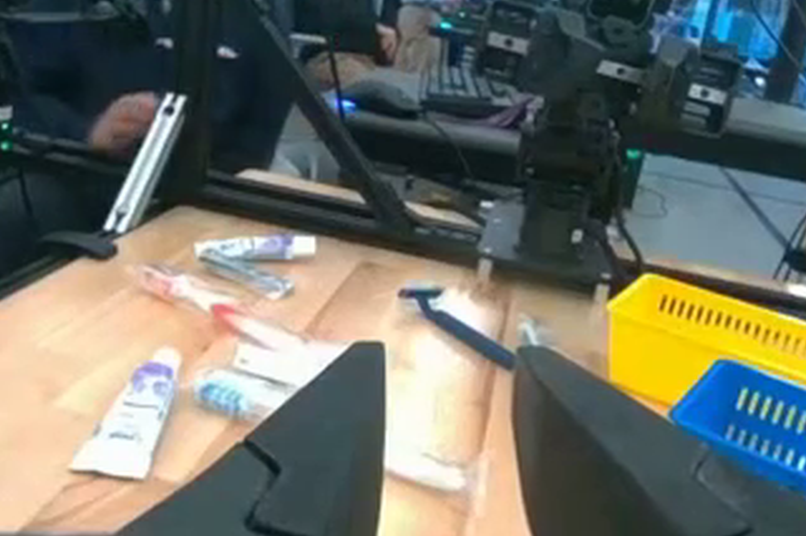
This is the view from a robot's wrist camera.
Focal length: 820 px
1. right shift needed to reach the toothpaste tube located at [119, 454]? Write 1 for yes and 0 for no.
0
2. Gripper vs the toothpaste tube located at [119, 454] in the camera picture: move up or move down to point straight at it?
In this camera frame, the fingers aim at the toothpaste tube located at [119, 454] once they move down.
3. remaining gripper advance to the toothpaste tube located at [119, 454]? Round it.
Measured along the approach axis, the fingertips are short of the toothpaste tube located at [119, 454] by 24 cm.
